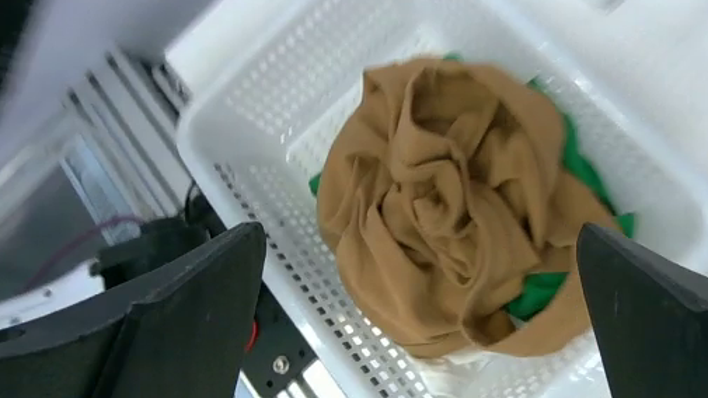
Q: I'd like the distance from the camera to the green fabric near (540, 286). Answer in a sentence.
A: The distance from the camera to the green fabric near (540, 286) is 377 mm.
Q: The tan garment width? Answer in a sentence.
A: Measured across, the tan garment comes to 208 mm.
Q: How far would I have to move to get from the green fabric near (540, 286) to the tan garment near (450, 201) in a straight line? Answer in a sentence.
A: From the green fabric near (540, 286) to the tan garment near (450, 201) it is 89 mm.
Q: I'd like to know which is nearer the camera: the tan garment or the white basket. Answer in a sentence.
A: For the tan garment versus the white basket, closer to the camera is the tan garment.
